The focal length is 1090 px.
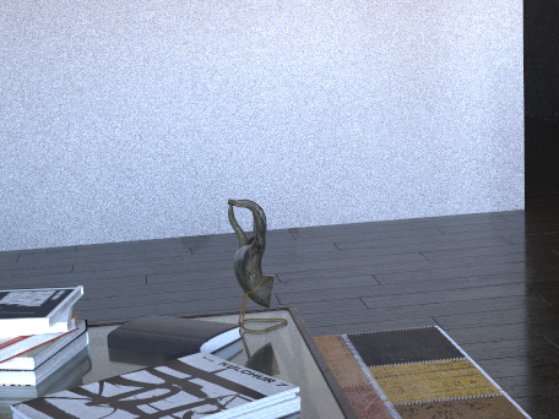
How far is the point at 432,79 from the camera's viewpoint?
4.82m

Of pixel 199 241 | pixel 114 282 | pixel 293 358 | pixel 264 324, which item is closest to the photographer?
pixel 293 358

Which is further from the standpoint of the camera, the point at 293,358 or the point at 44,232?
the point at 44,232

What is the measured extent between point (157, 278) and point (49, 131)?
1009 millimetres

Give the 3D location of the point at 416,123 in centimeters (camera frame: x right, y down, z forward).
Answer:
(61, -38, 484)

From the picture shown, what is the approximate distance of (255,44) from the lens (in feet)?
15.4

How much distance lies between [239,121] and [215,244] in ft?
1.83

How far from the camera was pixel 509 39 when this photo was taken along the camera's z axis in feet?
15.9

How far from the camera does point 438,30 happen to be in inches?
188

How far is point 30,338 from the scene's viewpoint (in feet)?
5.26

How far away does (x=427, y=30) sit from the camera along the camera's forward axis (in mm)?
4781

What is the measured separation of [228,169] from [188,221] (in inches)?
11.3

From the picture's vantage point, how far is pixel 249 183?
479 centimetres

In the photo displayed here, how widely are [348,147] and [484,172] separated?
2.09ft

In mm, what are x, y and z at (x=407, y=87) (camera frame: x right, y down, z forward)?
(564, -534, 4809)

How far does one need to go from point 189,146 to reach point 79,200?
1.74ft

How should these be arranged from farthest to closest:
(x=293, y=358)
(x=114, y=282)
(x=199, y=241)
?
(x=199, y=241), (x=114, y=282), (x=293, y=358)

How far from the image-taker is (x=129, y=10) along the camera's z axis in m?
4.61

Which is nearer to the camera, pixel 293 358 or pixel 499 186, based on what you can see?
pixel 293 358

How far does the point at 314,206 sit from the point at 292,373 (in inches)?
130

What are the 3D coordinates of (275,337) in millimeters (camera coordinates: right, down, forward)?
(-7, 207, 1749)

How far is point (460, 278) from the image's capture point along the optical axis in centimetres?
375
